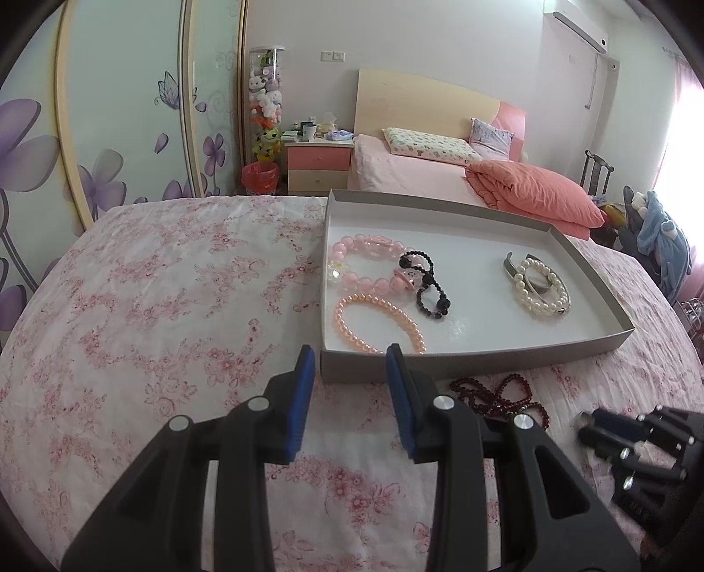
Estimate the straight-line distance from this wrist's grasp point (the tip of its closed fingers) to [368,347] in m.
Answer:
0.046

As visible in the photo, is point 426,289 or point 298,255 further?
point 298,255

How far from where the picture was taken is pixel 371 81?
1.543 meters

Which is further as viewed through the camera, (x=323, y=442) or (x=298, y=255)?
(x=298, y=255)

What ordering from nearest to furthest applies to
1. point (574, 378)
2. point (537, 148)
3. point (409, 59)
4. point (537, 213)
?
point (574, 378), point (537, 213), point (409, 59), point (537, 148)

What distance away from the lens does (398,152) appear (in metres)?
1.534

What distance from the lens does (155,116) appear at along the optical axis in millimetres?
735

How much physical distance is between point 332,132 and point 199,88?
1.002 m

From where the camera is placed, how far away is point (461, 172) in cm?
146.6

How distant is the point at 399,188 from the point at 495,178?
489mm

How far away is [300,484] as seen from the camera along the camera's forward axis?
0.110 metres

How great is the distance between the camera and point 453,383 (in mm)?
160

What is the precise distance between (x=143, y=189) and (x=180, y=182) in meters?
0.315

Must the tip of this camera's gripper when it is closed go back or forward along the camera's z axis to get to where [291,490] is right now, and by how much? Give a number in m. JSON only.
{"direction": "back", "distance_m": 0.024}

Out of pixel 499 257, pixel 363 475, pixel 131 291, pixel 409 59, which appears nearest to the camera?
pixel 363 475

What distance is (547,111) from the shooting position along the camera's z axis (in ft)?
5.304

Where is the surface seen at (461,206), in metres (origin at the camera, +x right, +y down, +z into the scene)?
(0.134, -0.098, 0.299)

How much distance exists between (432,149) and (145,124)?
1591 mm

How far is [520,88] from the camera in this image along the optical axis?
59.73 inches

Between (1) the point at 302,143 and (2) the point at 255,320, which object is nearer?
(2) the point at 255,320

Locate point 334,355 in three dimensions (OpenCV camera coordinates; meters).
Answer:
(-0.008, 0.035, 0.136)

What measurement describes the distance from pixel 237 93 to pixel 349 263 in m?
2.050

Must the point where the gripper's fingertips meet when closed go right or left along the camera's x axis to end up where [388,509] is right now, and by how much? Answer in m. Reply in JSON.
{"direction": "right", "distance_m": 0.019}

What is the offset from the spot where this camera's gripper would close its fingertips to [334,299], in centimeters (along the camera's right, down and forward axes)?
(-1.3, -2.5, 7.5)

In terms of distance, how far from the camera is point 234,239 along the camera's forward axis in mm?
259

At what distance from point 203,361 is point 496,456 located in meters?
0.171

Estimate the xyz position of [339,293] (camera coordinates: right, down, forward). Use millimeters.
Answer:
(-9, 5, 210)
